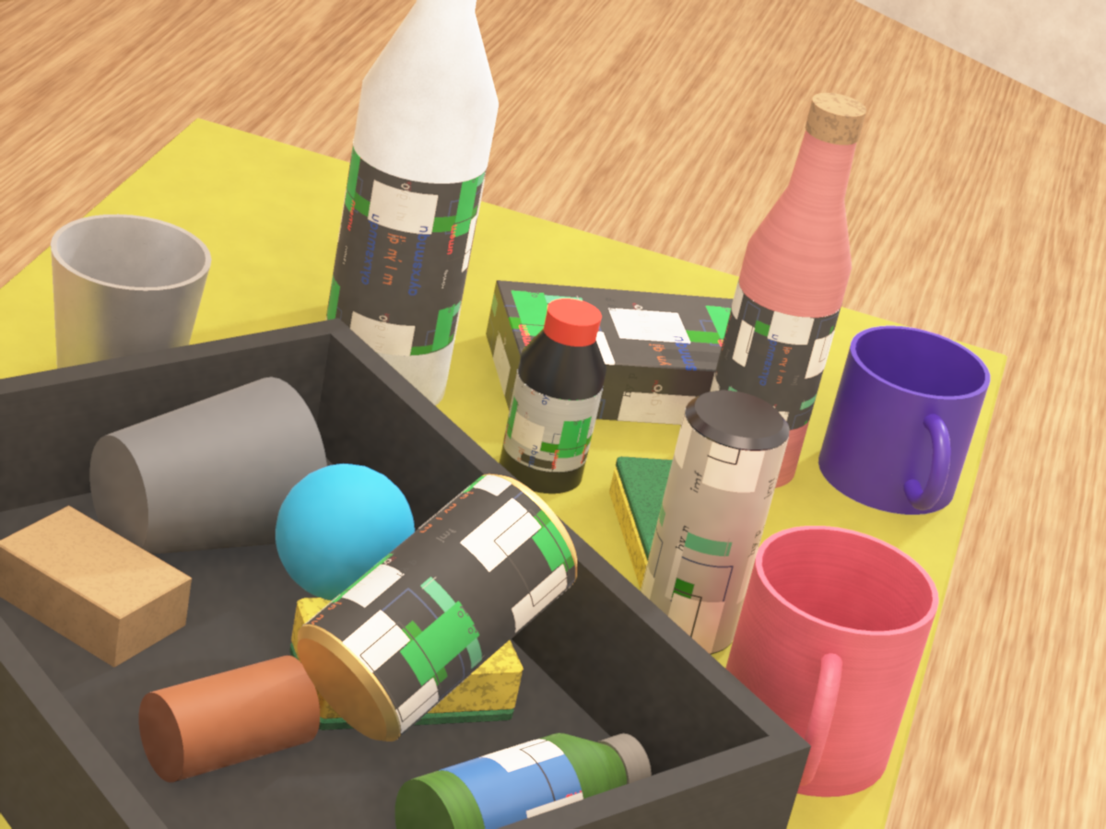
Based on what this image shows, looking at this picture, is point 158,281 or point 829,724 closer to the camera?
point 829,724

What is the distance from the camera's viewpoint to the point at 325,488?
115.5cm

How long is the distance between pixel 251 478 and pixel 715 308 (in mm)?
408

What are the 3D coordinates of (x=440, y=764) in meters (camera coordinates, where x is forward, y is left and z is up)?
(1.143, 0.053, -0.164)

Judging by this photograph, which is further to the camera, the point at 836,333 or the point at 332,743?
the point at 836,333

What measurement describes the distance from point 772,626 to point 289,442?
0.26 meters

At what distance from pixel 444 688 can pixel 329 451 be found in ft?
0.95

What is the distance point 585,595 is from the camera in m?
1.18

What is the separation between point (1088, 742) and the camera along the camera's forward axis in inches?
104.21

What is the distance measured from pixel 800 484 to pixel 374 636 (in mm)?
426

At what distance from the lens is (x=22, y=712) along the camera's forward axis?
1.02 metres

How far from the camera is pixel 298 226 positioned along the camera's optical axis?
159.4 cm

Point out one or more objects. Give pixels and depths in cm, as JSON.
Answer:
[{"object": "mug", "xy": [901, 427], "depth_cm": 139.2}, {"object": "cylinder", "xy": [228, 718], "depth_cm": 108.8}]

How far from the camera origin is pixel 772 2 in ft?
14.65

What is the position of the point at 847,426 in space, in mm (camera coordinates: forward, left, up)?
(1415, -171, -7)

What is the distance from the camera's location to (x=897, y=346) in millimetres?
1455

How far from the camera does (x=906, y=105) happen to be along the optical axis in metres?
4.15

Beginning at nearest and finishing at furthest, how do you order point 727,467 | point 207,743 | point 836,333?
point 207,743, point 727,467, point 836,333
